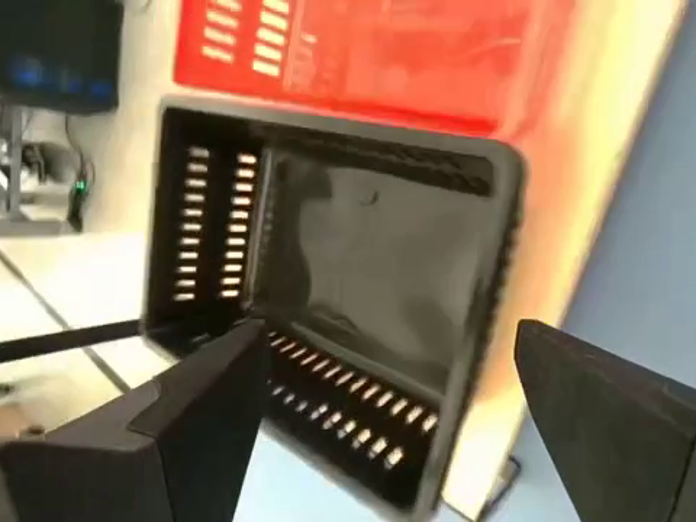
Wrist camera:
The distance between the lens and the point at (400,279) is 0.22 meters.
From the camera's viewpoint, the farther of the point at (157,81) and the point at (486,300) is the point at (157,81).
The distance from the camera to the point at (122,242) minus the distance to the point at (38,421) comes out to -0.72 meters.
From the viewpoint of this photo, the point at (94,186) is 2.15 meters away.
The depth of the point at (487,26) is 0.19 meters.
